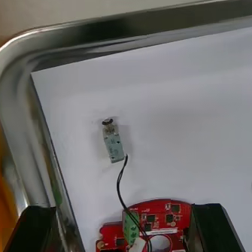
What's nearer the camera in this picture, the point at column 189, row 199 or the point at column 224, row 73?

The point at column 224, row 73.

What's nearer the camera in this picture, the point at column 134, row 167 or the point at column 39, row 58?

The point at column 39, row 58.

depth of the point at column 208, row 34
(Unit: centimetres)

17.4 cm.

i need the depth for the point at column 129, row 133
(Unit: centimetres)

19.8 cm.

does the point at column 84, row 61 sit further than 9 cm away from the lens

Yes.

